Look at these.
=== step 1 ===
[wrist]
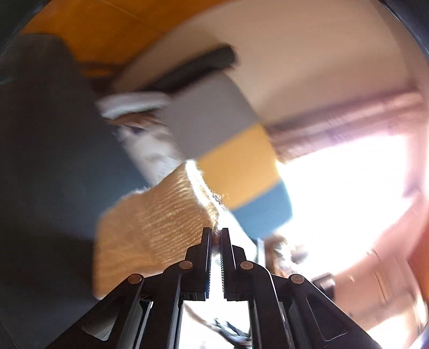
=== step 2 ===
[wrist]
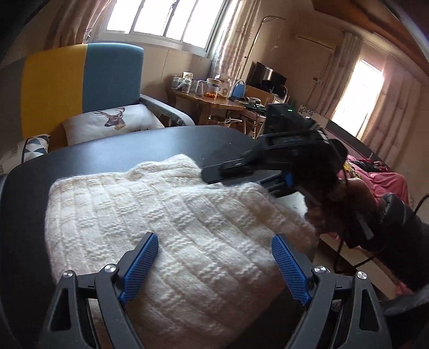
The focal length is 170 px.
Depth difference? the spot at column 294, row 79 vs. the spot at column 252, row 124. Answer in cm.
about 44.2cm
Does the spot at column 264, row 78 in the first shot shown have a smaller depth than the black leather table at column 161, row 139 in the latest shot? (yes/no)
no
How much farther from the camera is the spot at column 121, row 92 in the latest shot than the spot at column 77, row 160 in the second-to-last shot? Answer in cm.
49.2cm
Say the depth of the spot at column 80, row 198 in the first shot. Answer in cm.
about 22.0cm
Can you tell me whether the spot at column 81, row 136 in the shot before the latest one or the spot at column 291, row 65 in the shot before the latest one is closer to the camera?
the spot at column 81, row 136 in the shot before the latest one
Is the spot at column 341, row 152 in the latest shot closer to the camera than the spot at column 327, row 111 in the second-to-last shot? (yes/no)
yes
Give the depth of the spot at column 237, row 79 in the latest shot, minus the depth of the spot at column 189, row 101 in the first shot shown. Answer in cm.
76.8cm
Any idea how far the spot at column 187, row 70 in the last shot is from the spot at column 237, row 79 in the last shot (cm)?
about 61.8cm
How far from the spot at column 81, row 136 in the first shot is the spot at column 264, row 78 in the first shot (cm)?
about 108.5cm
